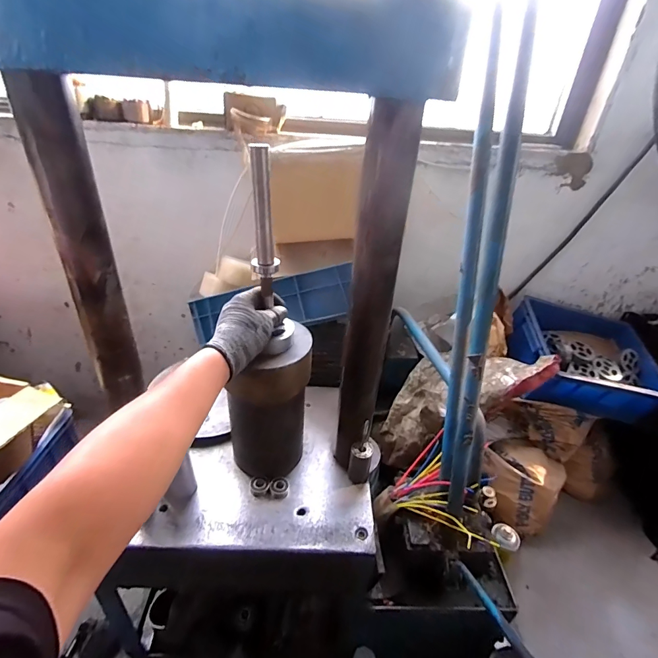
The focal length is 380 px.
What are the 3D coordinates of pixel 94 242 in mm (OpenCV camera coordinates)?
(-308, -113, 502)

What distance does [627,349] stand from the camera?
1.167 m

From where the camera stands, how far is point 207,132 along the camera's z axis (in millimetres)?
968

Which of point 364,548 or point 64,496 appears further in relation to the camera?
point 364,548

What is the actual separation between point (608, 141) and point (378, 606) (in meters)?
1.207

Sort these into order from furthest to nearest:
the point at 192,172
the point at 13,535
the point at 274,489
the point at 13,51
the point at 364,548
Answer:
the point at 192,172
the point at 274,489
the point at 364,548
the point at 13,51
the point at 13,535

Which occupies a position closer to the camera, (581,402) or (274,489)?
(274,489)

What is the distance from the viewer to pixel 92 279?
20.51 inches

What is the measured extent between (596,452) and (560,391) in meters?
0.364

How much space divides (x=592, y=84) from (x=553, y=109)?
0.094 m

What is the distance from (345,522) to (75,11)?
27.85 inches

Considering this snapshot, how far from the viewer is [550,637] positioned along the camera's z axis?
0.935m

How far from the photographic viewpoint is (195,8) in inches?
12.53

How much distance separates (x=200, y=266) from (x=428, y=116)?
0.745 metres

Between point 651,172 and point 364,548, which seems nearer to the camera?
point 364,548

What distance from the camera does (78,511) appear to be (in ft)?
0.951

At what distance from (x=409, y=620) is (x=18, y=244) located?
1460 mm

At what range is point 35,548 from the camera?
26.8 centimetres

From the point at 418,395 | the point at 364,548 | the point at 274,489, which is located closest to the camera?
the point at 364,548

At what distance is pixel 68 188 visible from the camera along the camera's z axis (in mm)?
468

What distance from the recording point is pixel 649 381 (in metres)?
1.102

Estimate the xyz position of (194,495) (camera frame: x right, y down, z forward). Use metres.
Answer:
(-0.226, 0.281, 0.645)

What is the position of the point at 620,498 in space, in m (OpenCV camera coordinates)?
(0.912, 0.529, 1.195)
